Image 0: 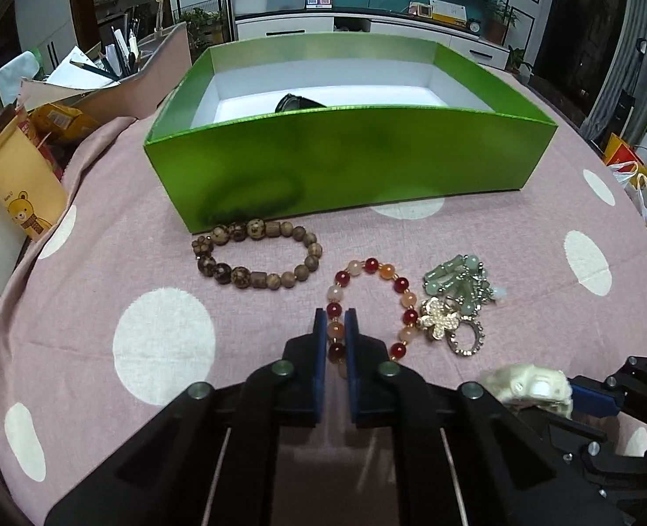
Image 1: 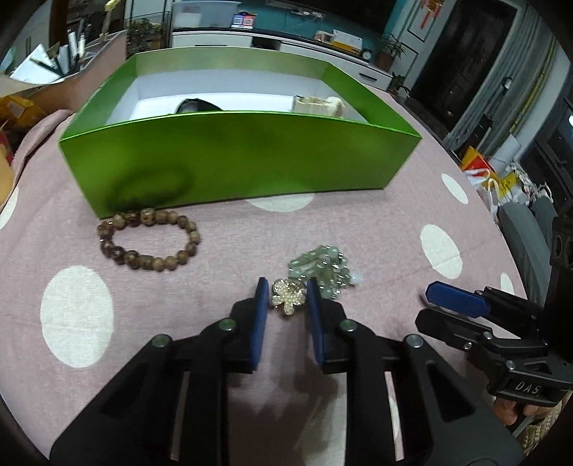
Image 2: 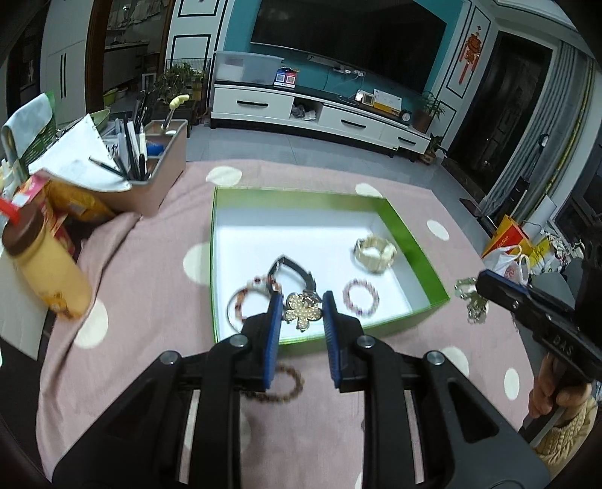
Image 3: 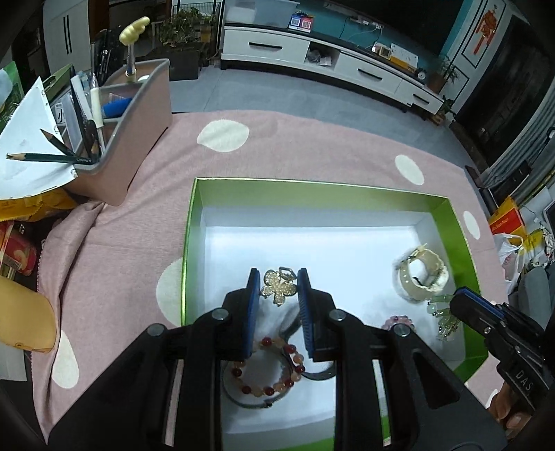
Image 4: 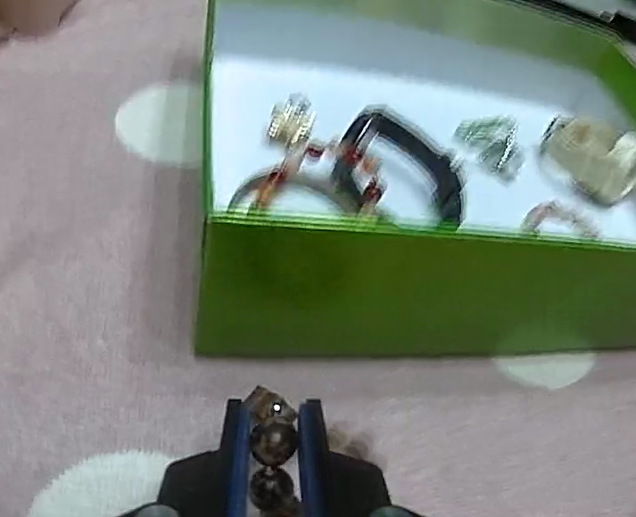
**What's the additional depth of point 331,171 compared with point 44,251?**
Point 331,171 sits 2.0 inches further back.

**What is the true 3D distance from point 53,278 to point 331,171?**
I'd say 5.2 inches.

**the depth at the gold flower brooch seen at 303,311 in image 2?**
I'd estimate 4.8 inches.

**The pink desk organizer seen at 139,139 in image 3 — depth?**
Roughly 7.8 inches from the viewpoint.

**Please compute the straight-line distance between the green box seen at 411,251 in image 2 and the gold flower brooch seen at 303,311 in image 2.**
roughly 10.0 inches

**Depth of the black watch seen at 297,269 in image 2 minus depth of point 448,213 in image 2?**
Something like -11.3 inches.

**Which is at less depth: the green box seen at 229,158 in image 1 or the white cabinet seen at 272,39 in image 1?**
Going with the green box.

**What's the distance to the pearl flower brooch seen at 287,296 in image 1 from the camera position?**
The depth is 4.8 inches.

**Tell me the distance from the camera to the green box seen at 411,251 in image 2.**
Approximately 12.5 inches.

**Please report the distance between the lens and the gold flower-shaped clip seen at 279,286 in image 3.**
4.9 inches or so.

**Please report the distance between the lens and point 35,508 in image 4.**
Looks like 5.5 inches.

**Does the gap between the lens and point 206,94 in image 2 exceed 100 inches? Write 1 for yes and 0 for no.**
0

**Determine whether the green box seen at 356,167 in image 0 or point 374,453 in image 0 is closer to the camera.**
Should be point 374,453 in image 0.

